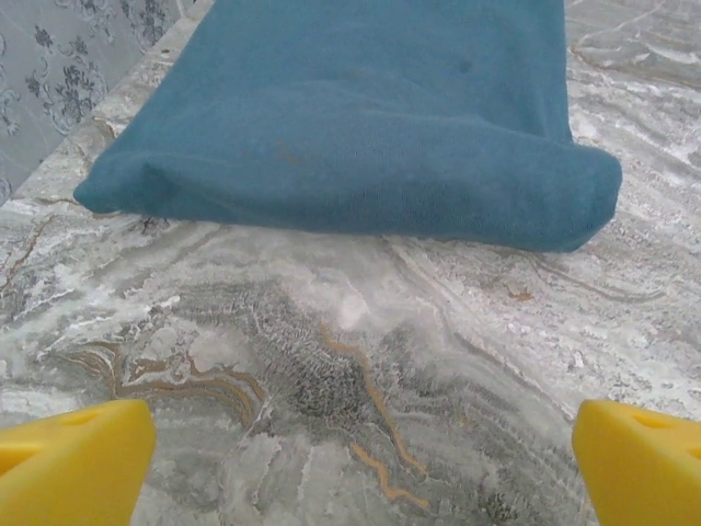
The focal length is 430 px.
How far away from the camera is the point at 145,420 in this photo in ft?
0.304

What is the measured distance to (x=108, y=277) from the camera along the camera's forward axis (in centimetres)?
17.9

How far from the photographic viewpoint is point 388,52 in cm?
22.2

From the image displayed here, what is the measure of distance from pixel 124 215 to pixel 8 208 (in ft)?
0.198

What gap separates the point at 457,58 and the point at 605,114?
0.088 meters

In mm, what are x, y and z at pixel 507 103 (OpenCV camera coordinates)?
(69, -73, 195)

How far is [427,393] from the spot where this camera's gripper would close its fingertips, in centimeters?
5.8

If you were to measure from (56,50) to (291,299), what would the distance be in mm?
273

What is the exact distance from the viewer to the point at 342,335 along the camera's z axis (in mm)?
159

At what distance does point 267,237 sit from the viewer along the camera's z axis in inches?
7.42

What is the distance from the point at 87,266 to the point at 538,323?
0.186 metres

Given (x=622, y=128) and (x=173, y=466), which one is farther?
(x=622, y=128)

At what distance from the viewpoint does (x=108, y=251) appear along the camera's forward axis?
187 mm

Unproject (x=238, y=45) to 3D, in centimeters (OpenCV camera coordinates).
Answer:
(-6.6, -12.3, 24.0)

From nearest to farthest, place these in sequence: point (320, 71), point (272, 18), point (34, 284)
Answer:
point (34, 284) → point (320, 71) → point (272, 18)

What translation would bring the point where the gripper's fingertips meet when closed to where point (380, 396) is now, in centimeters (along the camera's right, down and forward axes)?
(0.7, 1.0, 5.3)

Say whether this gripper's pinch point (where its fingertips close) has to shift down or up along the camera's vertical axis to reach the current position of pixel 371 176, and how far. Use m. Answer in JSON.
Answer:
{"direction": "up", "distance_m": 0.067}

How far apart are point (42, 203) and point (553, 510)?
24.8 centimetres

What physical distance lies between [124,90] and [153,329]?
17.7 cm

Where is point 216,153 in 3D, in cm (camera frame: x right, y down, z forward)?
(-5.7, -4.5, 17.4)

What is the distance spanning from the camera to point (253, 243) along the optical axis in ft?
0.612

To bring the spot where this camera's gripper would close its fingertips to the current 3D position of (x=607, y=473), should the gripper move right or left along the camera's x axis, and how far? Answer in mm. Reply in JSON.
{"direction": "right", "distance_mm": 48}

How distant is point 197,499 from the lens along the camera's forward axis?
5.09 inches

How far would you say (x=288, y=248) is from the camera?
0.185m

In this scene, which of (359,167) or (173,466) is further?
(359,167)

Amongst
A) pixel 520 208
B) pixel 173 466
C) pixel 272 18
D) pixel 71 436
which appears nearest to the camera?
pixel 71 436

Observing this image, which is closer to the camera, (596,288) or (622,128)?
(596,288)
